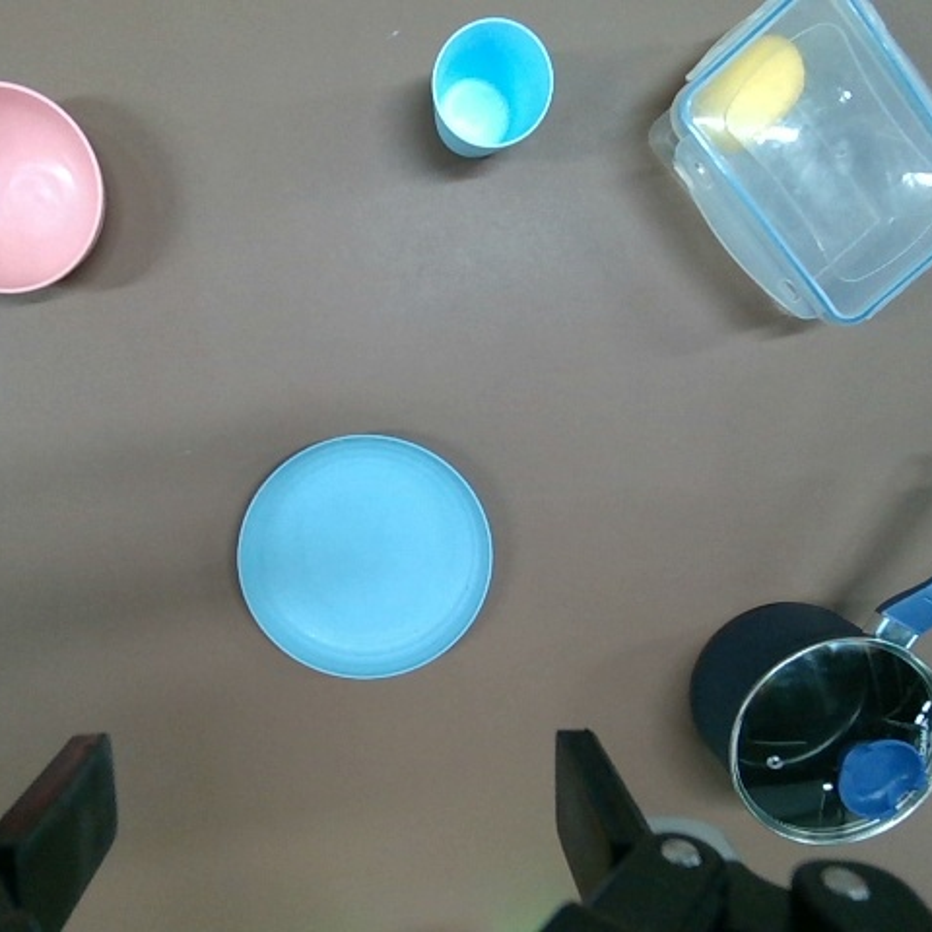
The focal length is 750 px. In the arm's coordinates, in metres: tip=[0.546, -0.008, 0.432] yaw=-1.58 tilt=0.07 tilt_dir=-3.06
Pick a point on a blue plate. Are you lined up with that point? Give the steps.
Blue plate: at (366, 558)
Going straight down, the gripper lands at: (364, 444)
Error right in the image ≈ 0.000 m
Error up in the image ≈ -0.093 m
Image right, in the arm's axes = (cos(yaw), sin(yaw)) = (cos(-1.58), sin(-1.58)) = (-0.009, -1.000)
Image up, in the arm's axes = (-sin(yaw), cos(yaw)) = (1.000, -0.009)
Move = error right · image right + error up · image up = 0.000 · (-0.009, -1.000) + (-0.093) · (1.000, -0.009) = (-0.093, 0.001) m
Goal = tip + move = (0.546, -0.008) + (-0.093, 0.001) = (0.453, -0.007) m
Length of the move = √((-0.093)² + 0.001²) = 0.093 m
Lined up (within 0.02 m)? 0.093 ≥ 0.02, so no
